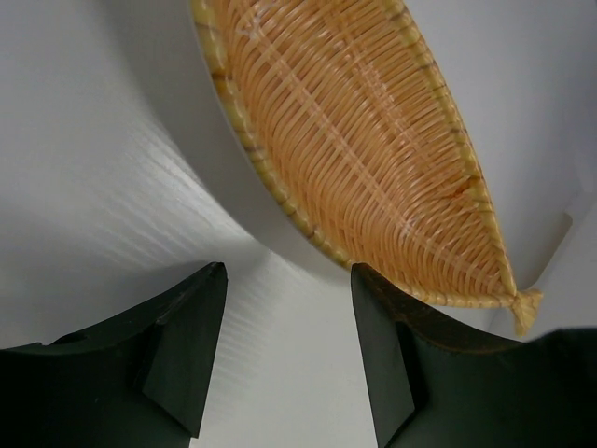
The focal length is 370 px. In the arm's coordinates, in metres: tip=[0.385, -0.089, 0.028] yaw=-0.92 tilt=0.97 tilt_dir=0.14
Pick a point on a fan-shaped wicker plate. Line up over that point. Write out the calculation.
Fan-shaped wicker plate: at (332, 89)
Where the gripper would land: (263, 262)
Error right in the image: about 0.030 m
Error up in the image: about 0.077 m
Image right, in the arm's axes = (cos(yaw), sin(yaw)) = (cos(-0.92), sin(-0.92)) = (0.606, -0.796)
Image up, in the arm's axes = (-sin(yaw), cos(yaw)) = (0.796, 0.606)
Move = error right * image right + error up * image up = 0.030 * (0.606, -0.796) + 0.077 * (0.796, 0.606) = (0.079, 0.023) m
Goal = tip + move = (0.385, -0.089) + (0.079, 0.023) = (0.464, -0.066) m
Distance to move = sqrt(0.079^2 + 0.023^2) = 0.082 m
Lined up to begin with (within 0.02 m)? 0.082 >= 0.02, so no
